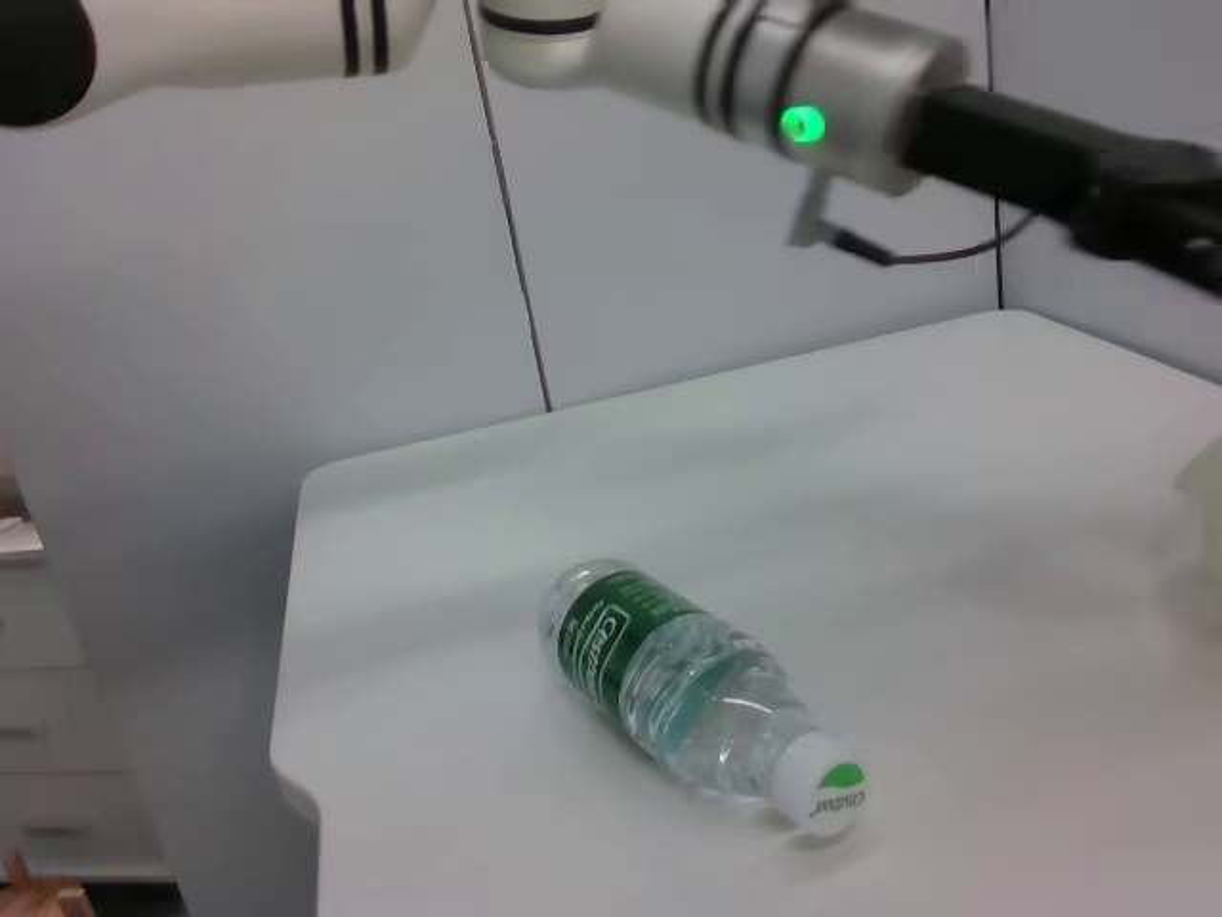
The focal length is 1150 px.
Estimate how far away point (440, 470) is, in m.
0.842
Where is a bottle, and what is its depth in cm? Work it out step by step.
Pixel: (690, 686)
Endpoints: (655, 760), (756, 642)
Apparent size = √((756 − 655)² + (760 − 642)²) = 155 px
Actual size ≈ 6.0 cm
Depth = focal length × actual size / apparent size = 1150 × 6.0 / 155 = 44.5 cm
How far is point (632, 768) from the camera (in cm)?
48.1
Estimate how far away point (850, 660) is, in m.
0.530
